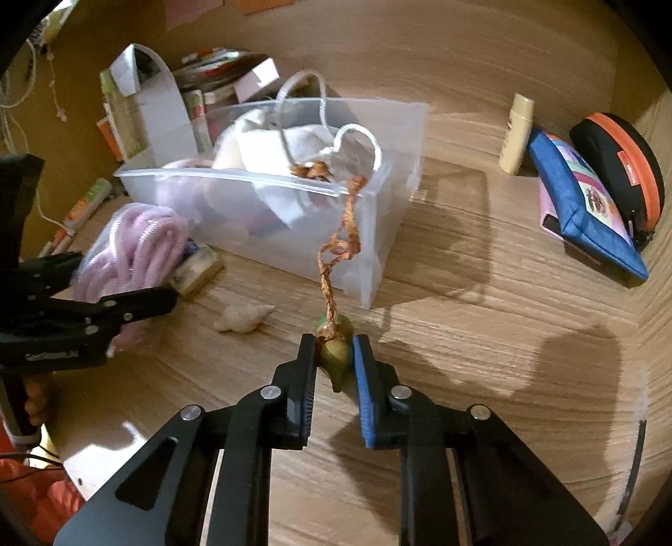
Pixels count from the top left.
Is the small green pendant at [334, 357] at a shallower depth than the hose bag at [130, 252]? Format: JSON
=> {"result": true}
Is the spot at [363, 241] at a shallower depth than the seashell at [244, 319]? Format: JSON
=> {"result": true}
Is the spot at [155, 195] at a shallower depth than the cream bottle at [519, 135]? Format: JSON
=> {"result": true}
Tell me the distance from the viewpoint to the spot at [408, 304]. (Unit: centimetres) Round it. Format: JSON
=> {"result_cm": 15}
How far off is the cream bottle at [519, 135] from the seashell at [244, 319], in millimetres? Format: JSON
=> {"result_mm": 321}
